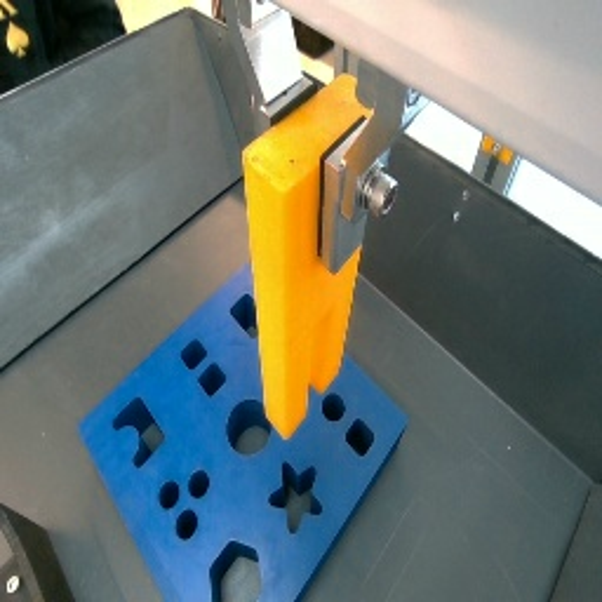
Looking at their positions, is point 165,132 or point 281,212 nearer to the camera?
point 281,212

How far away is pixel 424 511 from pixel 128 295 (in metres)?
0.403

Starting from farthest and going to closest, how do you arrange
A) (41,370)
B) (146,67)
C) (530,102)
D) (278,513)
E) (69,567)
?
(146,67) → (41,370) → (69,567) → (278,513) → (530,102)

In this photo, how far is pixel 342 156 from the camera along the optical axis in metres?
0.117

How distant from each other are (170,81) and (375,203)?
52.1 cm

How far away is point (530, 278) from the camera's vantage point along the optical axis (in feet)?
1.142

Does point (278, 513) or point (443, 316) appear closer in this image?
point (278, 513)

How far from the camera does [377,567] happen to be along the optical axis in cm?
33.4

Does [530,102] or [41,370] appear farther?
[41,370]

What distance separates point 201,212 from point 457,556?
18.11 inches

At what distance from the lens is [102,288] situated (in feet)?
1.595

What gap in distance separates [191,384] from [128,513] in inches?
3.99

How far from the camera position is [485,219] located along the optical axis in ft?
1.187

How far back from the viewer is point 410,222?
16.61 inches

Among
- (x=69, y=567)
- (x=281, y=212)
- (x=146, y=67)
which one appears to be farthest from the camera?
(x=146, y=67)

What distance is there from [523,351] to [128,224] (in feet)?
1.627

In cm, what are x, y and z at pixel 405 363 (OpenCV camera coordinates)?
(13.2, 5.5, 43.3)

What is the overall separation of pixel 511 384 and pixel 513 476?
0.072 m

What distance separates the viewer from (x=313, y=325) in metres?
0.177

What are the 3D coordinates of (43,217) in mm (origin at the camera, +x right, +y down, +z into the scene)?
(-315, -79, 456)

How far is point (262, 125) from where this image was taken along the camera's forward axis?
0.412 feet

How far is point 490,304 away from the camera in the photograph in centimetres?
38.4

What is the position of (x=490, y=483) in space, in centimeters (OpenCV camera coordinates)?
(19.8, 13.8, 36.7)
